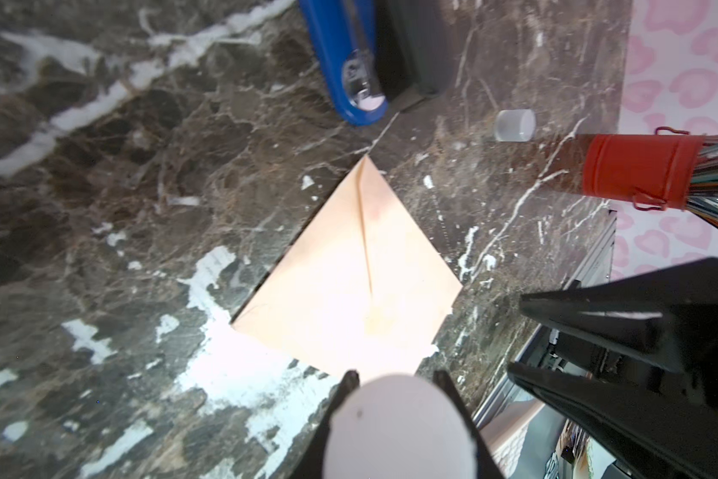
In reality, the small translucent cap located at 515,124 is 35mm wide.
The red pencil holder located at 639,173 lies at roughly 380mm from the camera.
